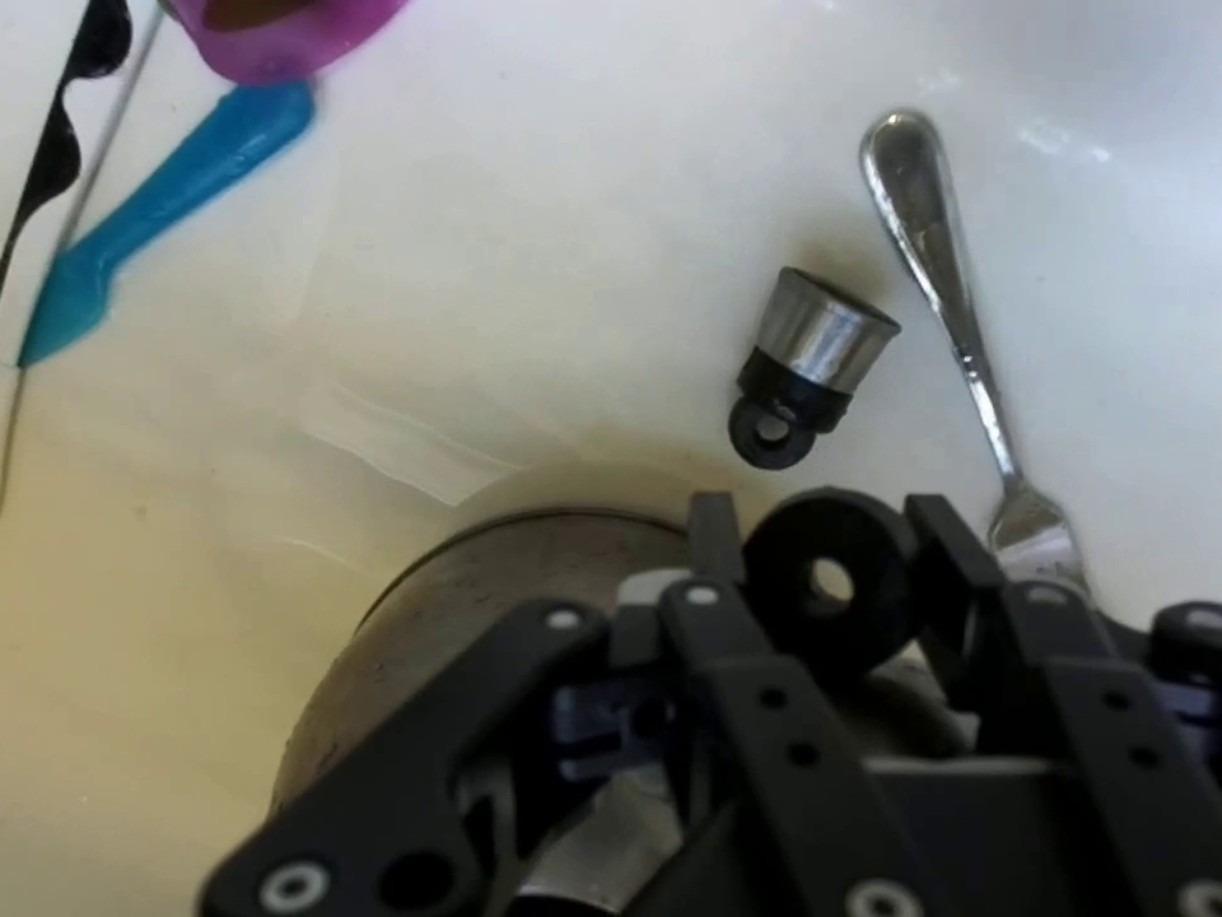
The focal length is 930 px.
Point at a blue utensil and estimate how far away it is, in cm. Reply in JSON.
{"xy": [262, 116], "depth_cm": 29.7}
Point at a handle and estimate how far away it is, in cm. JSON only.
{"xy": [901, 150], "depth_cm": 29.6}
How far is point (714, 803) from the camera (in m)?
0.099
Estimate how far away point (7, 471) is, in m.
0.335
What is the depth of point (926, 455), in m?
0.326
